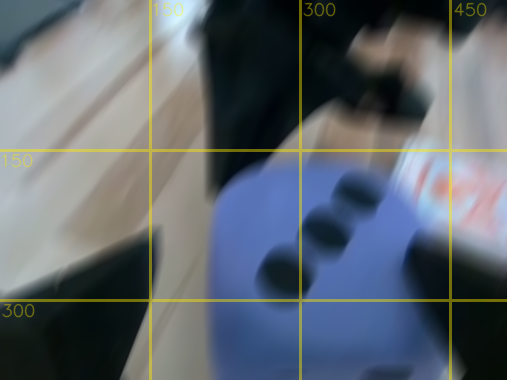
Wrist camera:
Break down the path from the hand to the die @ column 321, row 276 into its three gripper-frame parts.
right 1.1 cm / down 0.7 cm / back 0.4 cm
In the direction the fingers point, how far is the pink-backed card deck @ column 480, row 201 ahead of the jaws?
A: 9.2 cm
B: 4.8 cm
A
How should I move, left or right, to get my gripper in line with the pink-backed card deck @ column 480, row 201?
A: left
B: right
B
